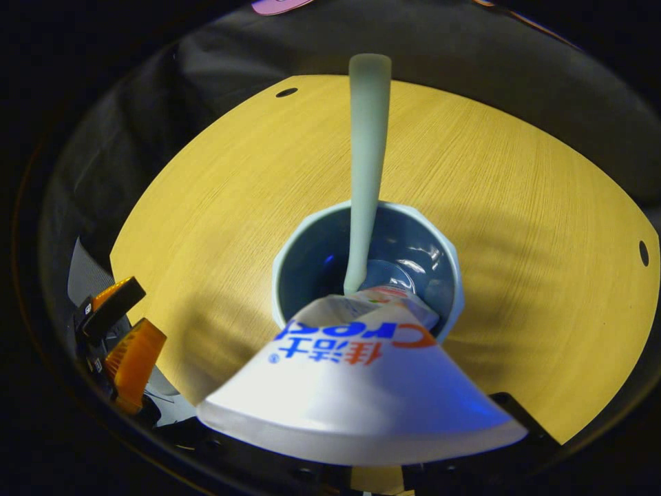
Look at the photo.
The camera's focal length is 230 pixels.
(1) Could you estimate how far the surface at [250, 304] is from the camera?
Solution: The photo places the surface at [250, 304] at a depth of 22.0 cm.
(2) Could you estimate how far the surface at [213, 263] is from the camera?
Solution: The photo places the surface at [213, 263] at a depth of 25.1 cm.
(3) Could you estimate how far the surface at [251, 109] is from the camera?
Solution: The photo places the surface at [251, 109] at a depth of 40.1 cm.
